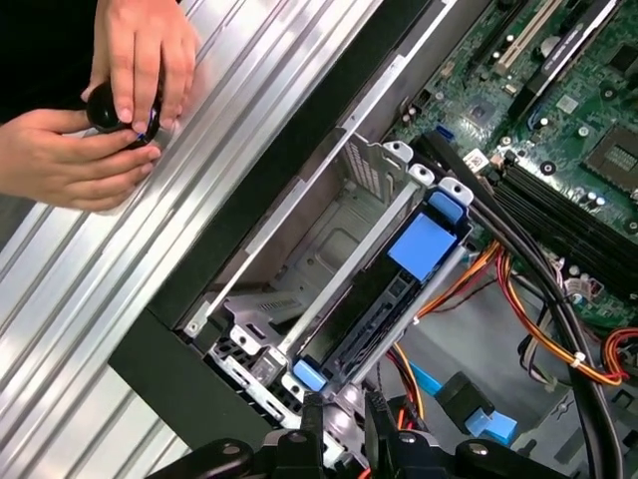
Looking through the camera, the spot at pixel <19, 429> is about 395 mm away.
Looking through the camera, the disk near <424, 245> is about 187 mm away.
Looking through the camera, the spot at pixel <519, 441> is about 261 mm away.
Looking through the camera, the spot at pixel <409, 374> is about 218 mm away.
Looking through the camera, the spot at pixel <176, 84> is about 356 mm away.
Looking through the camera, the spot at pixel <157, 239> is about 387 mm away.
